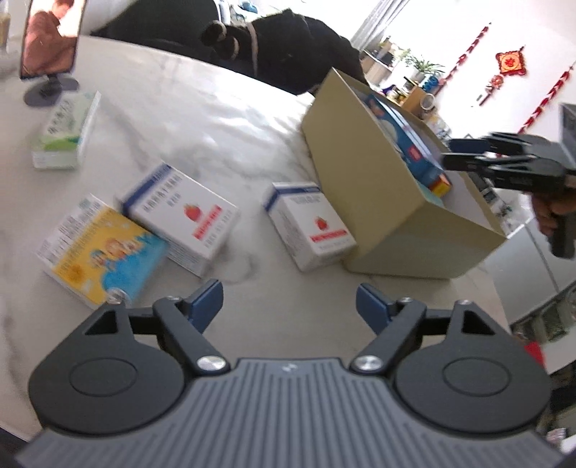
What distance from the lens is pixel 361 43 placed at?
3771 millimetres

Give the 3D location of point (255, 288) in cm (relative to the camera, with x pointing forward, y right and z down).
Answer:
(21.4, -2.7, 5.3)

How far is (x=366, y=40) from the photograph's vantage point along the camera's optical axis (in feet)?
12.183

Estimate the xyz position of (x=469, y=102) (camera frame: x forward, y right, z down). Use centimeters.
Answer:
(226.4, 202.3, -136.7)

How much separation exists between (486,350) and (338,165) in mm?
283

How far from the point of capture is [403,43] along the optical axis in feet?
11.034

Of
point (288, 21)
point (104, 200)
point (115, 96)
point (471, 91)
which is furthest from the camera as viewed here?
point (471, 91)

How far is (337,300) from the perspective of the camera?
9.69 inches

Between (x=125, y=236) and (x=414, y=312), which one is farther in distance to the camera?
(x=125, y=236)

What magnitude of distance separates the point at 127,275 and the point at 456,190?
0.473m

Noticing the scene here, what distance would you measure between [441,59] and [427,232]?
3.775m

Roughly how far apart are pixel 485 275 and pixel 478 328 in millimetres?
525

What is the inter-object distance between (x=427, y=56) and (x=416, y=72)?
1.748 feet

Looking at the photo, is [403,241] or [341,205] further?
[341,205]

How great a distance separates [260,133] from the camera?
1.195 feet

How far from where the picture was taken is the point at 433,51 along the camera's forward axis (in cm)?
276.9

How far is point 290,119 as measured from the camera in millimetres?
435

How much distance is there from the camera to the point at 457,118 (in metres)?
2.423

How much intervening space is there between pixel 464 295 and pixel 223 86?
54.0cm

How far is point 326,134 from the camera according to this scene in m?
0.353

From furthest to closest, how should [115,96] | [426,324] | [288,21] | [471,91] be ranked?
[471,91] → [288,21] → [115,96] → [426,324]

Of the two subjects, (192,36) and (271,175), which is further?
(192,36)

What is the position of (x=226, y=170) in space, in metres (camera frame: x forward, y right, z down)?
(0.284, -0.068, -0.059)
